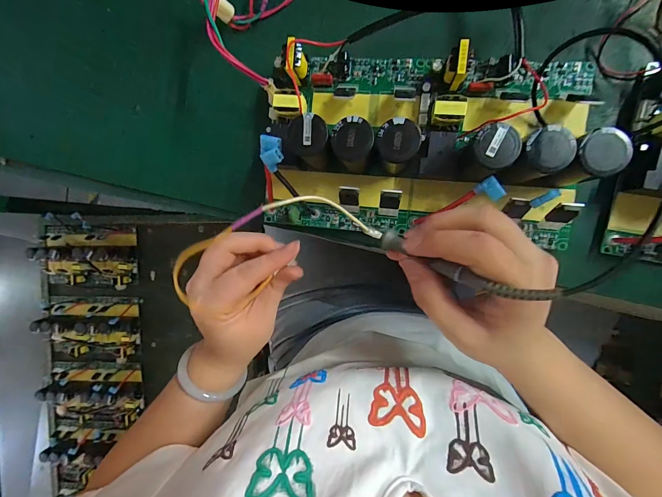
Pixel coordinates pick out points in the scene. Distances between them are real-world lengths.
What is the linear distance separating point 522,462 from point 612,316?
0.285m

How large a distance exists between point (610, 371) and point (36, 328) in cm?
118.5

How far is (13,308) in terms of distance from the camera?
128.3cm

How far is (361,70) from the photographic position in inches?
10.17

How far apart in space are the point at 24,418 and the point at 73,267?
101.3cm

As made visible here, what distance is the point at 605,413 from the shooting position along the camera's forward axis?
0.242 metres

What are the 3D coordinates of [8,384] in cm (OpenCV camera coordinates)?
(-128.9, 54.3, 127.6)

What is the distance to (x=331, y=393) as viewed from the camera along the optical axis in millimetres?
236

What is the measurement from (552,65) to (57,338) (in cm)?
100.7

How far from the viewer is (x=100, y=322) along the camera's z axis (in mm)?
714

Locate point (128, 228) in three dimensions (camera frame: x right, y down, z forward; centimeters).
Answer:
(-46.7, -4.7, 73.6)

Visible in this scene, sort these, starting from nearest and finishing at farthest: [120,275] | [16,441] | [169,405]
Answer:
[169,405]
[120,275]
[16,441]

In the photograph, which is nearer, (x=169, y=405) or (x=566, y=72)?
(x=566, y=72)

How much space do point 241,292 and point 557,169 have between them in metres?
0.224

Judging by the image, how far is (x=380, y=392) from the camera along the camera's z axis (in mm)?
237

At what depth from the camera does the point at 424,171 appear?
241 millimetres

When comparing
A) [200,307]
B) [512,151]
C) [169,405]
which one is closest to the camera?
[512,151]

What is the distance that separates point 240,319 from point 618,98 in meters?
0.329

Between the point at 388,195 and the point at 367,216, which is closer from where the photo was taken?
the point at 388,195

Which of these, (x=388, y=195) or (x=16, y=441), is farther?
(x=16, y=441)

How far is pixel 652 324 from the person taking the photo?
48.2 centimetres

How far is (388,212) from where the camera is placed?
0.261m

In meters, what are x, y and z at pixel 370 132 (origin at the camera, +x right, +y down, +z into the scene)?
(0.026, -0.077, 0.212)
